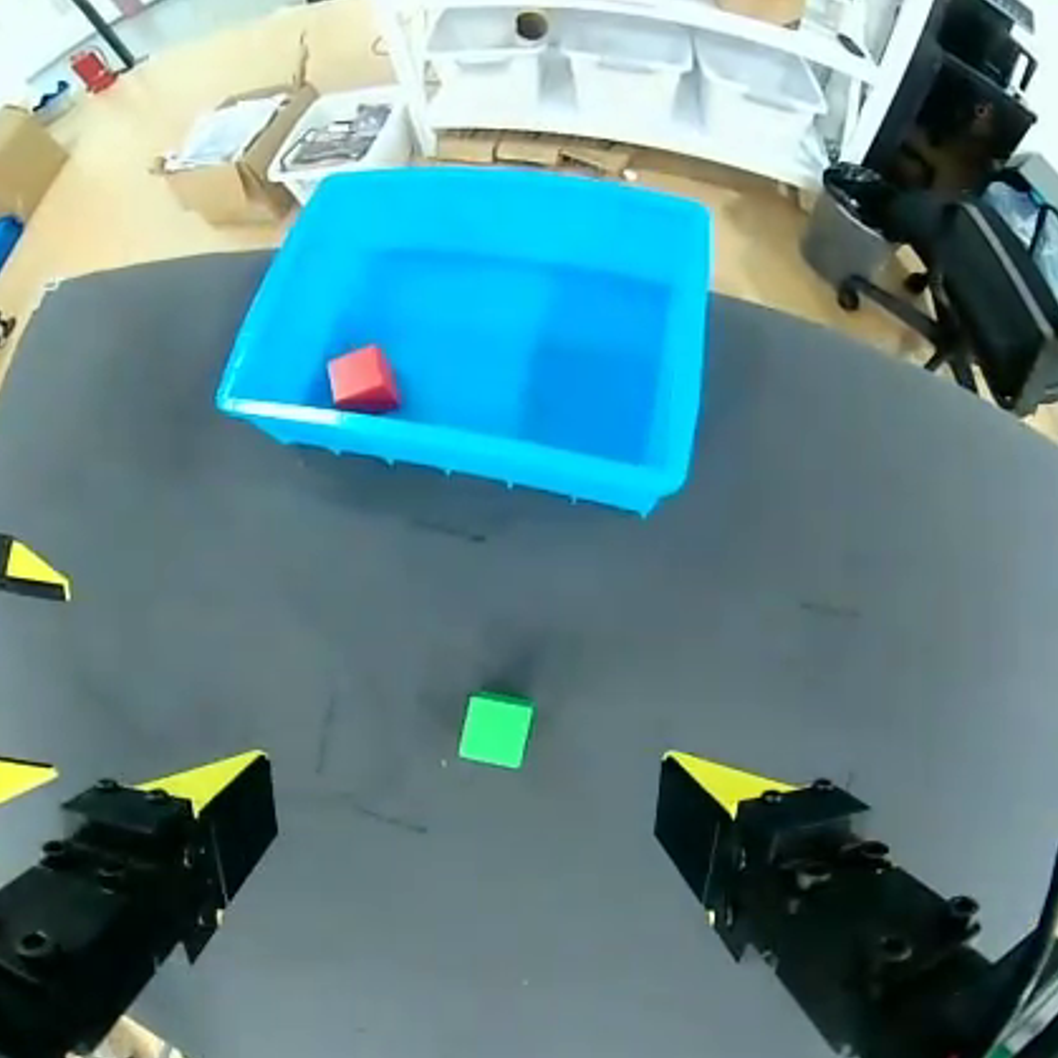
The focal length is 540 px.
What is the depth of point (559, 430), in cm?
27.7
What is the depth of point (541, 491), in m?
0.28
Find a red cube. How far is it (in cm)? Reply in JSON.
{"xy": [362, 374], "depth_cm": 26.5}
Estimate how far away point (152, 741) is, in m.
0.29
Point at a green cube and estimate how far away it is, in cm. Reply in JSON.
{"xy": [496, 728], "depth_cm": 23.7}
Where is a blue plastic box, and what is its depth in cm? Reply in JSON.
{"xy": [470, 450], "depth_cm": 21.3}
